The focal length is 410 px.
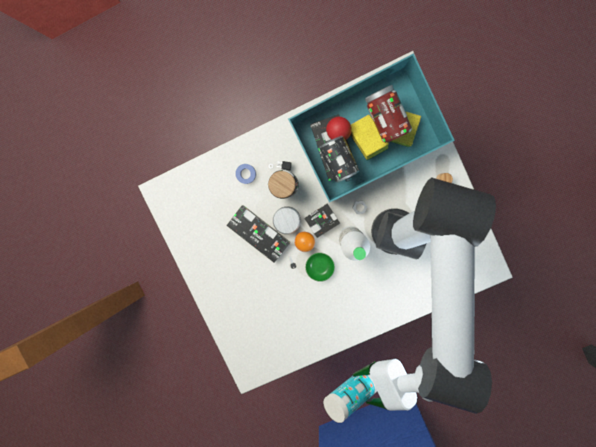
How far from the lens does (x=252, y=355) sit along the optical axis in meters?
1.339

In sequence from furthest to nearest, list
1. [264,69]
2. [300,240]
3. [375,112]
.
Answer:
1. [264,69]
2. [300,240]
3. [375,112]

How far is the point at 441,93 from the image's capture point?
2.097m

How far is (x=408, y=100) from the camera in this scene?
123.6cm

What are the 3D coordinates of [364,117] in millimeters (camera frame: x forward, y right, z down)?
(1205, 194, -309)

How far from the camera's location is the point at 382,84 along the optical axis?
4.054 ft

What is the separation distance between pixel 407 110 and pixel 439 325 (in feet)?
2.238

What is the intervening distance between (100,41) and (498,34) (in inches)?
79.88

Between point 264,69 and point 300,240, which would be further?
point 264,69

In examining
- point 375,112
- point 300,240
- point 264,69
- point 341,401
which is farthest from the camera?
point 264,69

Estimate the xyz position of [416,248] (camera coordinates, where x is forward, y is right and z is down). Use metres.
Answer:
(1.104, 0.317, 0.067)

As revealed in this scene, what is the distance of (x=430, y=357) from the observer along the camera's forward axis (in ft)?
2.916

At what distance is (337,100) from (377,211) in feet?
1.166

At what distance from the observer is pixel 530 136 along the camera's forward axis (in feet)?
6.869

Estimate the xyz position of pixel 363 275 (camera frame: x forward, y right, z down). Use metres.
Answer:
(1.295, 0.207, 0.162)

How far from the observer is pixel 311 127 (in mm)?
1259

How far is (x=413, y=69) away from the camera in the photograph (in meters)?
1.161

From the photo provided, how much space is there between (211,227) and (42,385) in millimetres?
1829

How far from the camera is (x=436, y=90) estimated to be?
2097 mm

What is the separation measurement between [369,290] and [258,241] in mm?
377

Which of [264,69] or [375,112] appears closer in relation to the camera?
[375,112]

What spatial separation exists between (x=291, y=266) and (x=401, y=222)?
0.416 m

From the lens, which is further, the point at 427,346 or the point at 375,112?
the point at 427,346
